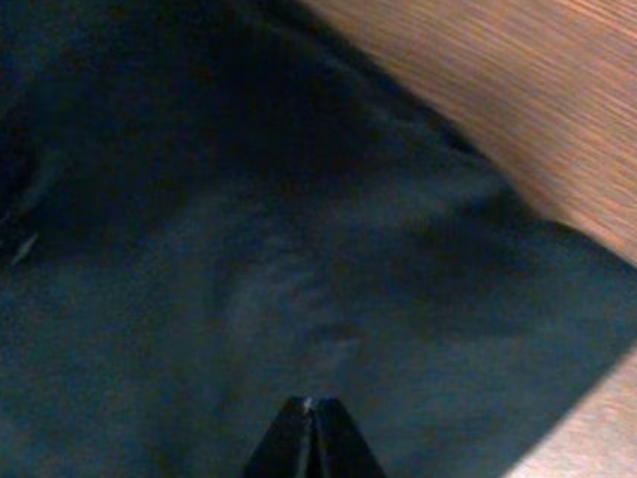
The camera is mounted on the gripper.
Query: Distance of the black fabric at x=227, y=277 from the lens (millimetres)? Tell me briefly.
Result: Depth: 199 mm.
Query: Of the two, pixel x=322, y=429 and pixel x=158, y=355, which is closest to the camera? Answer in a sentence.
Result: Pixel x=322, y=429 is in front.
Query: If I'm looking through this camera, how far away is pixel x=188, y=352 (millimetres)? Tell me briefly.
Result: 202 mm.
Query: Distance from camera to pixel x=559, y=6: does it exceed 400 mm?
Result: No
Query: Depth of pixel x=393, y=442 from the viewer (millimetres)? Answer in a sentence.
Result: I'd say 193 mm.
